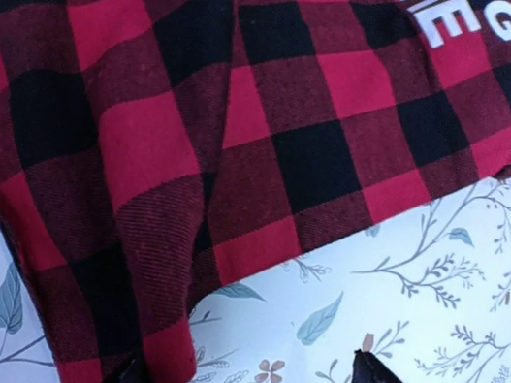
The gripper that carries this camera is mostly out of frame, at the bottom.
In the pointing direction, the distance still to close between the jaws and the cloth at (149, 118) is 4.7 centimeters.
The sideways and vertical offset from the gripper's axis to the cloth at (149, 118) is 3.5 centimeters to the left and 6.7 centimeters up.
